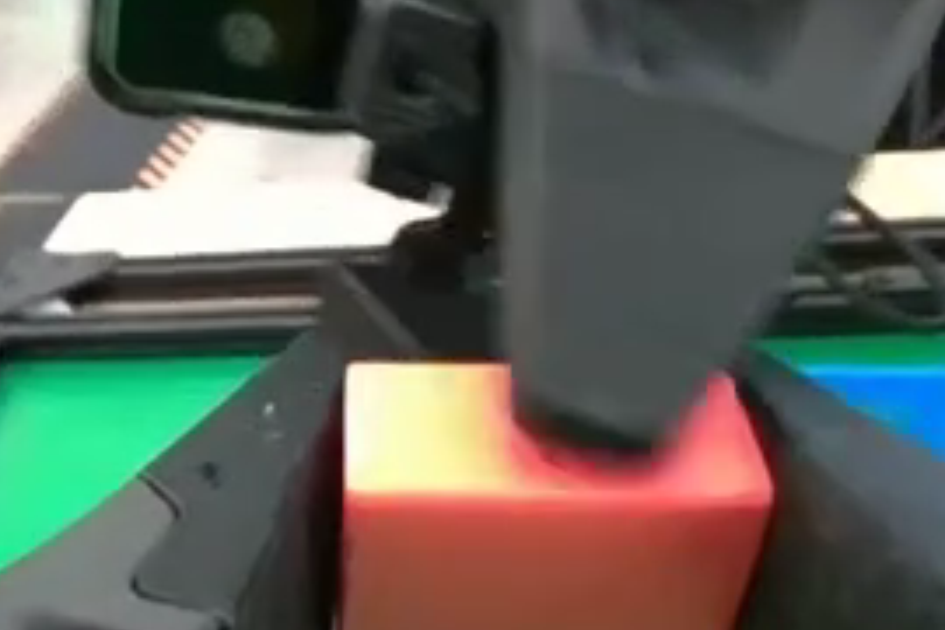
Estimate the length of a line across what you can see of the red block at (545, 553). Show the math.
Real span: about 3.1 cm
Edge pixels: (347, 548), (753, 559)
Span in the image = sqrt((753 - 347)^2 + (559 - 548)^2) = 406 px
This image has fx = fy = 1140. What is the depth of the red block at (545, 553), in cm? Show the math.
Distance from the camera = focal length * real span / span in the image = 1140 * 3.1 / 406 = 8.7 cm
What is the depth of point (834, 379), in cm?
40.5
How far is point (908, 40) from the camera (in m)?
0.105
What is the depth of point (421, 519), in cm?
8.0
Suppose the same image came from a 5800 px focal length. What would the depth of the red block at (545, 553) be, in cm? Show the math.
Distance from the camera = focal length * real span / span in the image = 5800 * 3.1 / 406 = 44.3 cm
